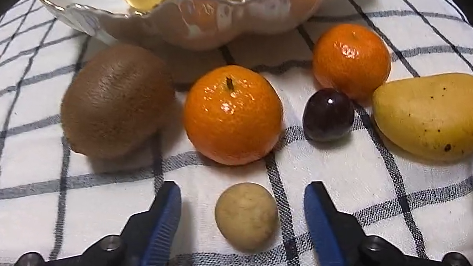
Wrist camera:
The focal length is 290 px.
How far away does the small tan fruit at (246,209) sit from the point where this was shot? Report lengths in centimeters. Answer in JSON.
Answer: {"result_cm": 10.6}
I'd like to know the width of the dark plum at (328,113). Report lengths in centimeters. Answer in JSON.
Answer: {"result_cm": 2.6}
Tell me if the small tan fruit at (246,209) is wider than 5 cm. Answer in JSON.
Answer: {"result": false}
What's the camera depth reading for the kiwi at (120,100)? Report lengths in centimeters. Answer in JSON.
Answer: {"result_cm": 12.2}
